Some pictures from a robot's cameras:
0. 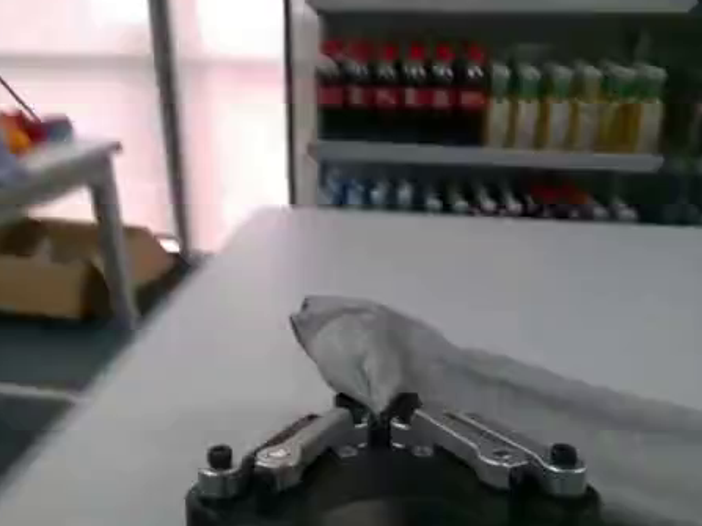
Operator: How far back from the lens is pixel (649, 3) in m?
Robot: Roughly 1.19 metres
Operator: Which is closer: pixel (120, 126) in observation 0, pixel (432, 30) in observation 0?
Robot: Pixel (432, 30) in observation 0
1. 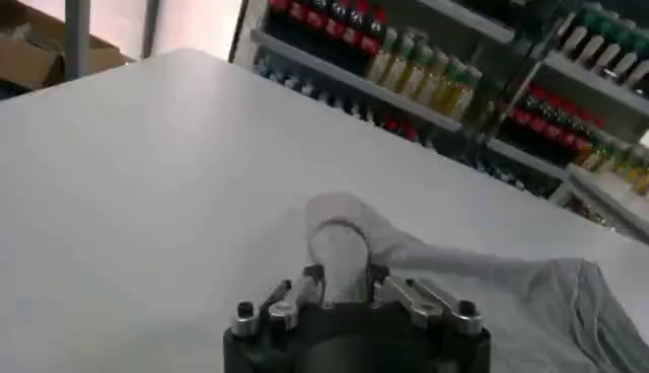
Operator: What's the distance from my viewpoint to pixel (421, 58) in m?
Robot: Roughly 1.26 metres
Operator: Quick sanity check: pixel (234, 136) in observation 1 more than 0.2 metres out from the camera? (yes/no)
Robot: Yes
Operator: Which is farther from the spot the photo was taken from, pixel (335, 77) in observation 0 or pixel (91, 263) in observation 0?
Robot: Pixel (91, 263) in observation 0
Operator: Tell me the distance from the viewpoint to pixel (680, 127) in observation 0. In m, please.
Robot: Roughly 1.23 metres
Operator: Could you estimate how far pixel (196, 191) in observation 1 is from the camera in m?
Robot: Roughly 0.26 metres
